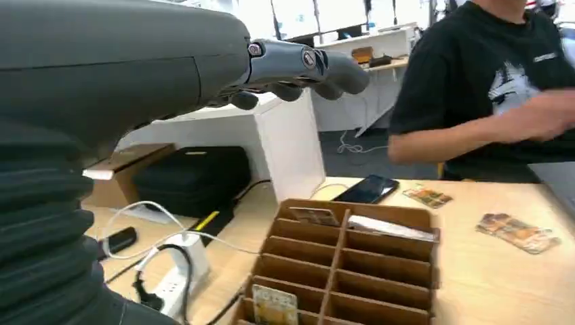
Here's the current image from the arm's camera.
point (466, 171) z-depth: 67.4 centimeters
camera proximity the brown card rack @ (353, 265) vs point (476, 170): The brown card rack @ (353, 265)
point (483, 21) depth from viewpoint: 61.8 centimeters
